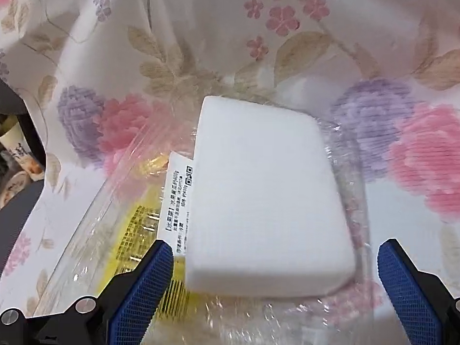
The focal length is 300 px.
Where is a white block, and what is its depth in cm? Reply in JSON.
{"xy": [266, 197], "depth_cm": 12.6}
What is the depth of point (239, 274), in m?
0.104
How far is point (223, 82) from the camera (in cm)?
21.0
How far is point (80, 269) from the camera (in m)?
0.186
